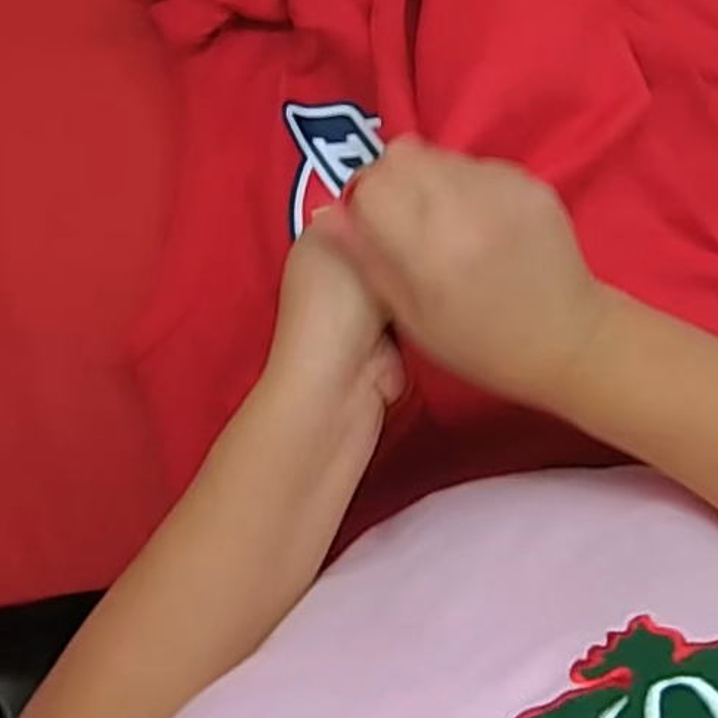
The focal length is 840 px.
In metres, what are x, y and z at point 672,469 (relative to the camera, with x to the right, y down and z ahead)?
(0.139, 0.046, 0.361)

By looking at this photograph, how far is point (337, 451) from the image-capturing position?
39.1 cm

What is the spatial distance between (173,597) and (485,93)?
0.275m

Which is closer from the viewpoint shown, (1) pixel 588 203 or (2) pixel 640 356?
(2) pixel 640 356

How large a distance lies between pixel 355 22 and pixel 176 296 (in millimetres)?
205

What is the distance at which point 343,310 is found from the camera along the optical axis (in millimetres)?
375

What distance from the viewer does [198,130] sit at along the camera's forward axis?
0.540m

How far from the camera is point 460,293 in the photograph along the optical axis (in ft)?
1.130

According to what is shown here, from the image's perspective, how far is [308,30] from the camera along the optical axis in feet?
1.604

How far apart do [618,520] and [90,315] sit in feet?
1.212

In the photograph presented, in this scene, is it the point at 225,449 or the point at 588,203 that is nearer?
the point at 225,449

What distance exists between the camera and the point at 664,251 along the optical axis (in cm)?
49.5

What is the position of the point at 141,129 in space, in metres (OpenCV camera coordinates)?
(-0.141, -0.156, 0.560)

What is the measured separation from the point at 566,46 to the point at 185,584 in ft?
1.040

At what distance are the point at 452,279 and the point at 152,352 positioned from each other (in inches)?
10.92

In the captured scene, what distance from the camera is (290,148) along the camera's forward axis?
51.1 cm

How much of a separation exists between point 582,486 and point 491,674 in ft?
0.540

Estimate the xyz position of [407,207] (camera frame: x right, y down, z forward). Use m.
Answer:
(0.022, -0.065, 0.342)

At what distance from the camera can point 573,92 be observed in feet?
1.402

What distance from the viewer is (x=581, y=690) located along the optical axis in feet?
0.818
